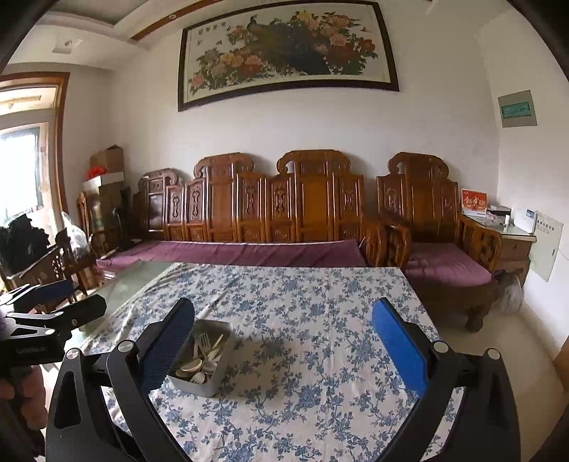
Question: For this image, determine the depth of pixel 253,197. A rough figure will do. Tell me briefly.
Answer: About 1.6 meters from the camera.

Question: In this picture, how far from the camera is the tray seen at 217,372? A rough figure will do. Tell me briefly.
Answer: About 0.4 meters.

Question: Tell me how far it is between the wooden armchair seen at 438,227 and the tray seen at 217,372. A rough figure will do. Tell me briefly.
Answer: They're about 1.6 meters apart.

Question: Judge whether the wooden armchair seen at 438,227 lies more than 3 meters away from the camera.
Answer: No.

Question: What distance separates pixel 458,192 from the camera? A rough figure will do. Tell me briefly.
Answer: 1.3 meters from the camera.

Question: Find the depth of pixel 283,188. A rough figure will do. Tell me briefly.
Answer: The camera is 1.5 meters from pixel 283,188.

Question: Say the depth of pixel 237,161. A rough figure will do. Tell me briefly.
Answer: Roughly 1.6 meters.

Question: how far pixel 434,106 from pixel 283,188
A rough figure will do. Tell me briefly.
Answer: About 1.4 meters.

